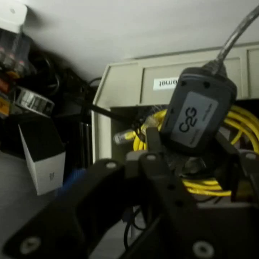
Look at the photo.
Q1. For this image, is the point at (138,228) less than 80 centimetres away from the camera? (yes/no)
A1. yes

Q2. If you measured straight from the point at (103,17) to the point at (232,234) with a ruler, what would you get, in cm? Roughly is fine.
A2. approximately 27 centimetres

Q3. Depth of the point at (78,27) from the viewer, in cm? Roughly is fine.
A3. approximately 31 centimetres

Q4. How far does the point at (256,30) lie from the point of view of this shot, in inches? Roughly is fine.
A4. approximately 11 inches

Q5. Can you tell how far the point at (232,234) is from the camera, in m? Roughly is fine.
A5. approximately 0.08 metres

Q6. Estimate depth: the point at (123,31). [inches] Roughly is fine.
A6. approximately 12 inches

